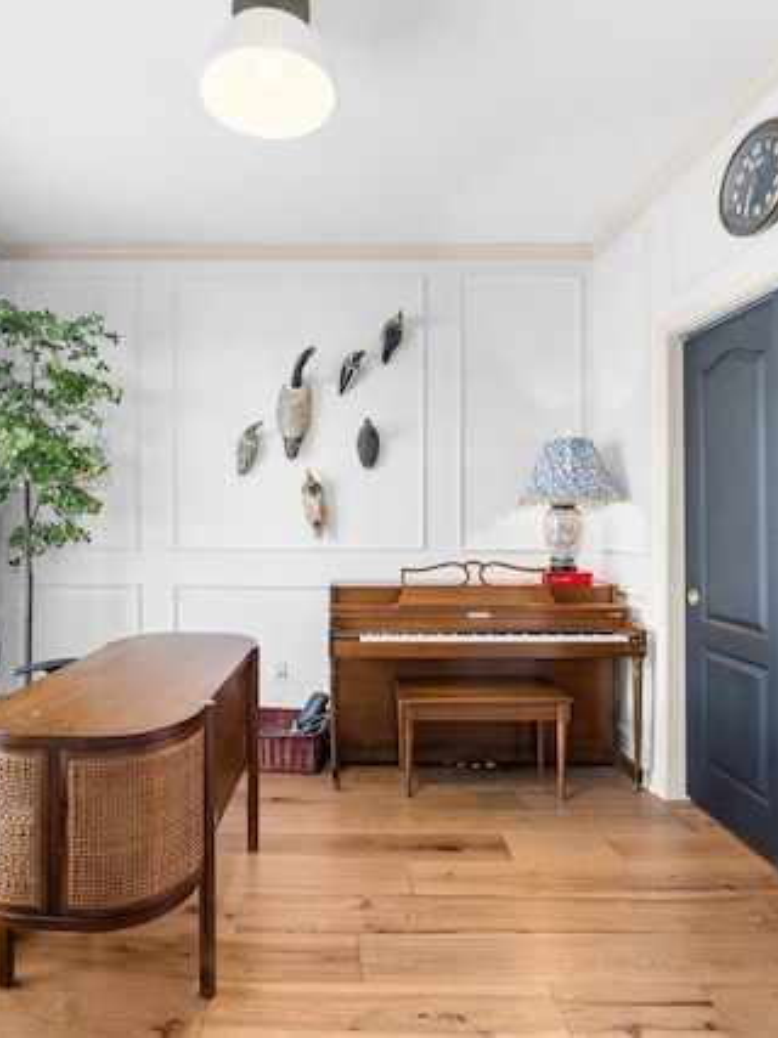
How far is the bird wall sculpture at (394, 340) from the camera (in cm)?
363.9
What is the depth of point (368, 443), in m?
3.671
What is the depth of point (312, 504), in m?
3.658
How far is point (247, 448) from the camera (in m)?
3.689
